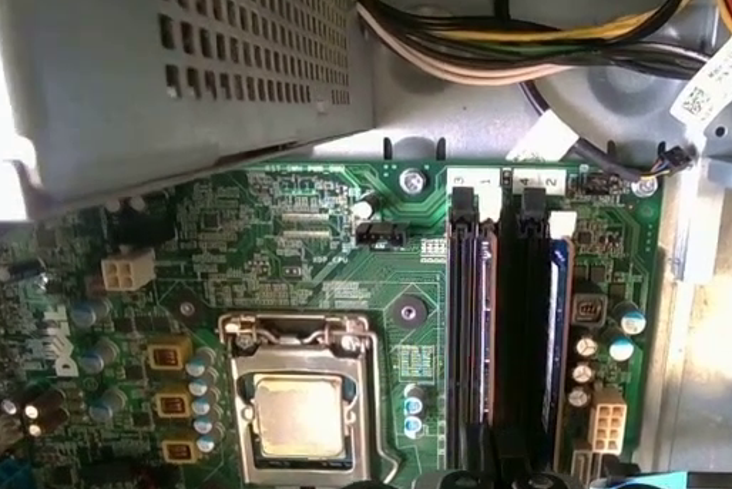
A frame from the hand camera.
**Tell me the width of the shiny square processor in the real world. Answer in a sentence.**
The shiny square processor is roughly 3.0 cm across.

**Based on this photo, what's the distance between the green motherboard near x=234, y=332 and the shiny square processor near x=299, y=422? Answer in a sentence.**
As the crow flies, the green motherboard near x=234, y=332 to the shiny square processor near x=299, y=422 is 3.8 cm.

